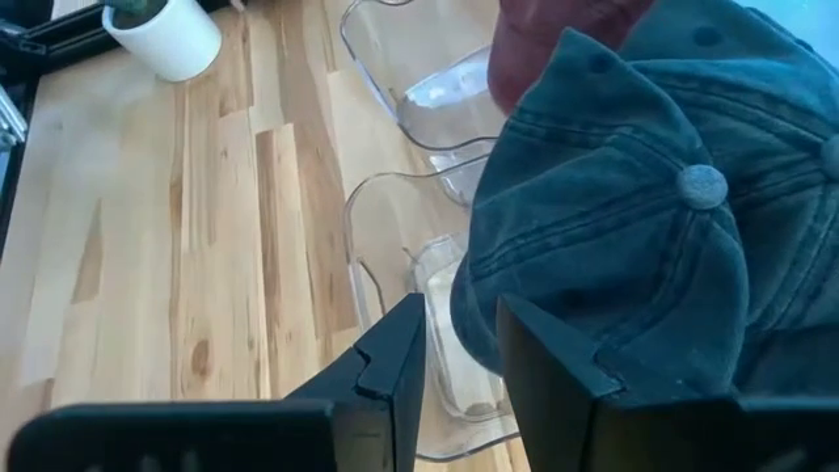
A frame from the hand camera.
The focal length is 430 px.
The approach depth from the fingertips to the hat at (653, 227) is about 59 millimetres.
The hat at (653, 227) lies to the gripper's right.
